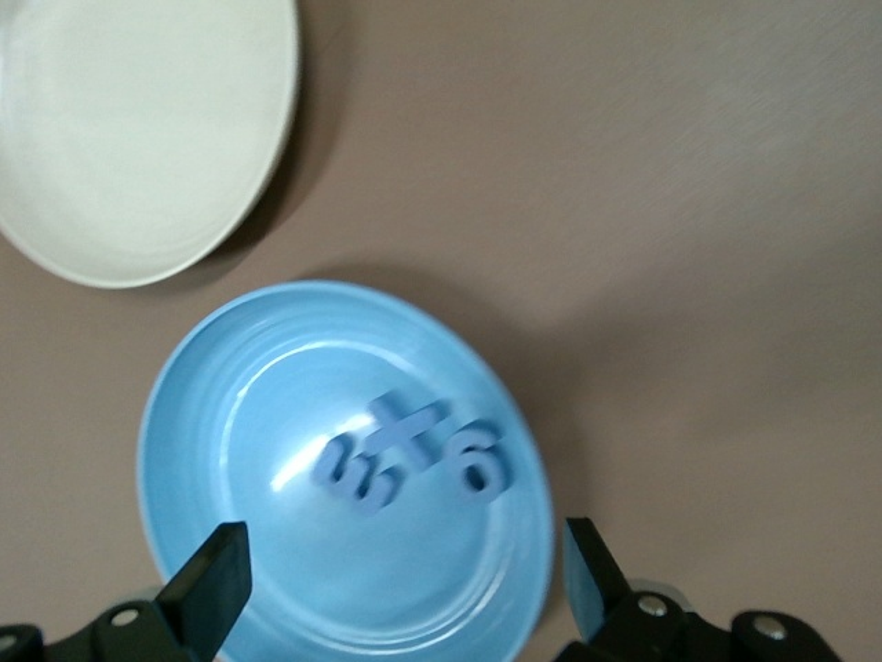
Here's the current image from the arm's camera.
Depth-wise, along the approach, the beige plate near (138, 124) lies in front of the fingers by 12.1 cm.
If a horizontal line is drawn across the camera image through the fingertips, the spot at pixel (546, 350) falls above it.
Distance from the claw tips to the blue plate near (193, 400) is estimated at 15.1 cm.
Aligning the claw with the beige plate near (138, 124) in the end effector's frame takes 14.1 cm to the left and 15.2 cm up.
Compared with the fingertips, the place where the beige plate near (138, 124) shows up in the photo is higher.
